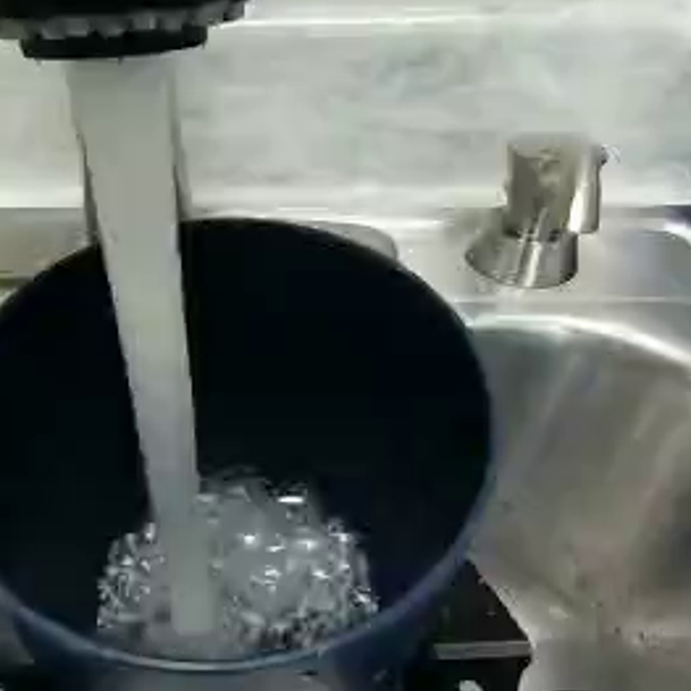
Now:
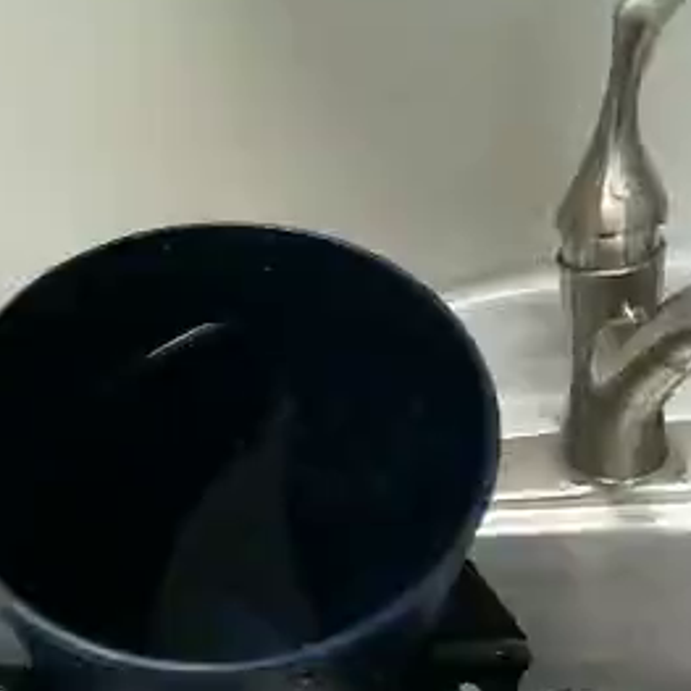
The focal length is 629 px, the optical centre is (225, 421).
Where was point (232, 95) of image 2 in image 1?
out of view
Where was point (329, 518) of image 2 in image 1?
moved
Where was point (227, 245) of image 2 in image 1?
moved
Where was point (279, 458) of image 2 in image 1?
moved
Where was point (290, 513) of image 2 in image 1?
moved
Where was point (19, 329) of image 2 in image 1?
moved
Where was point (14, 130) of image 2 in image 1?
out of view
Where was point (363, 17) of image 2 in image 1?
out of view
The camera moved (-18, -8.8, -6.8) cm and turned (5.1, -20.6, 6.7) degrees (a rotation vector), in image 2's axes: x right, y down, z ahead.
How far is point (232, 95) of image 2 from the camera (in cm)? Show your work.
Match in image 1: out of view, so can't triangulate
Depth ≈ 40.8 cm
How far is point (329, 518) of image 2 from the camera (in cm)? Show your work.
Match in image 1: it moved, so can't triangulate
Depth ≈ 15.4 cm
